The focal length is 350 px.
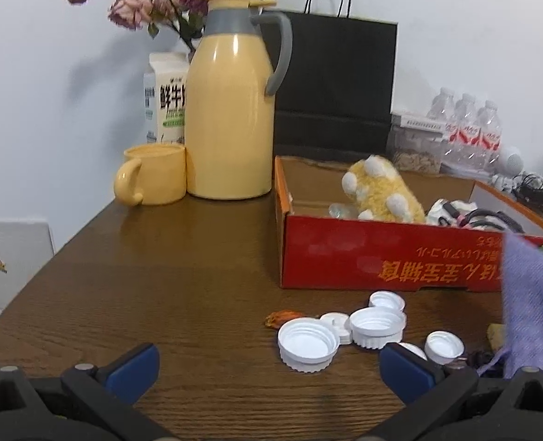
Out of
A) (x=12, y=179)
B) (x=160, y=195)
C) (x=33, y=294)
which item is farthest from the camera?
(x=12, y=179)

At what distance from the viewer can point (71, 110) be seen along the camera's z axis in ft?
2.335

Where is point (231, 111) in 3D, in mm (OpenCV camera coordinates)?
(-56, -156, 476)

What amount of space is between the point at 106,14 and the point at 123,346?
756 millimetres

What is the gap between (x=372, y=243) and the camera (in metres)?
0.283

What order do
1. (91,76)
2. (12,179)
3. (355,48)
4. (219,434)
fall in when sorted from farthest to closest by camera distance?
(12,179) > (91,76) > (355,48) > (219,434)

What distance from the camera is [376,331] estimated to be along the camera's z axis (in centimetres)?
22.1

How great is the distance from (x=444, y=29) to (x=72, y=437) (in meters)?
0.887

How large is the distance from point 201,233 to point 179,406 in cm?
25.2

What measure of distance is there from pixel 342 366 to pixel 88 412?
0.185 m

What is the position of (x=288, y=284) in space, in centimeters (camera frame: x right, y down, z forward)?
(1.5, 5.6, 30.2)

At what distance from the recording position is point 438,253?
0.287 meters

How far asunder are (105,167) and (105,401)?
31.60 inches

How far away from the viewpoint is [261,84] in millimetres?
476

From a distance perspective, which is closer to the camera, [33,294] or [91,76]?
[33,294]

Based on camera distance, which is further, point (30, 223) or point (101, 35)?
point (30, 223)

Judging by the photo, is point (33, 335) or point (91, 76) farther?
point (91, 76)

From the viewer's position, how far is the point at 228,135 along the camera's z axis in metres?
0.487

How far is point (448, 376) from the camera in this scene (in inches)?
3.26

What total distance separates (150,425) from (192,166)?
0.484 metres

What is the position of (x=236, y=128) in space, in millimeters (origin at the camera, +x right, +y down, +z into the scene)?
(-50, -133, 486)

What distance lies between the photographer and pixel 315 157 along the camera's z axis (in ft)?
2.123

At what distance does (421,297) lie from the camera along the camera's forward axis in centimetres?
29.8
